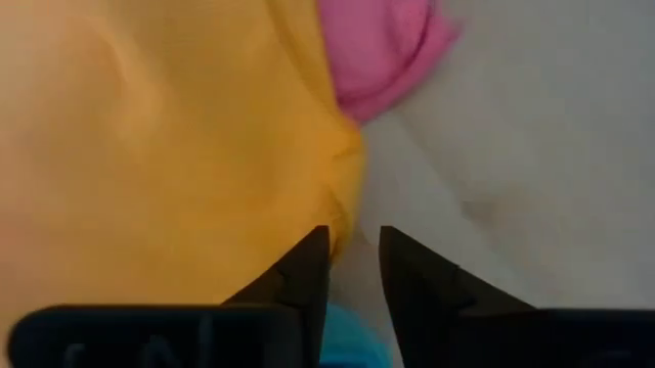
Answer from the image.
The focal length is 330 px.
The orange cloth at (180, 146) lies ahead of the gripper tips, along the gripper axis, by 5.7 cm.
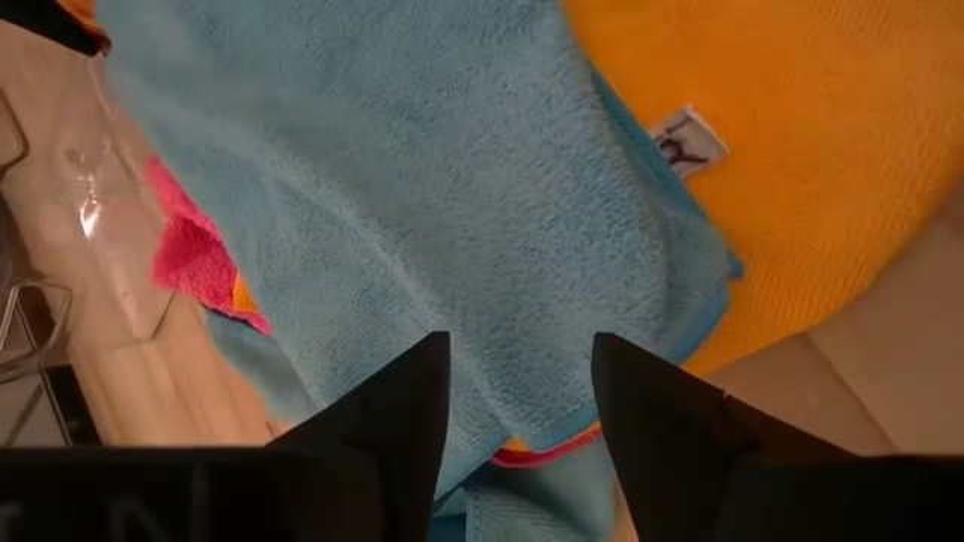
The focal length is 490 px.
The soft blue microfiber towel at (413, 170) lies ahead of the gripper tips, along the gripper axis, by 7.0 cm.
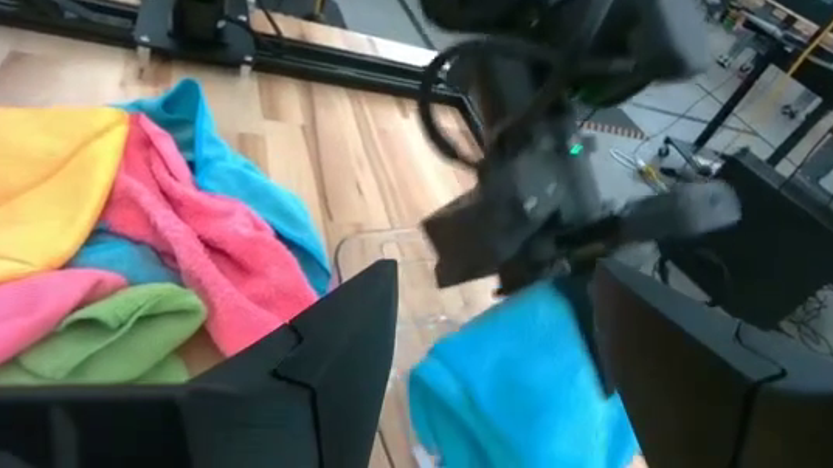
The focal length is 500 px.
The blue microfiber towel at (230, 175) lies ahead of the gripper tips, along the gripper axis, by 31.9 cm.
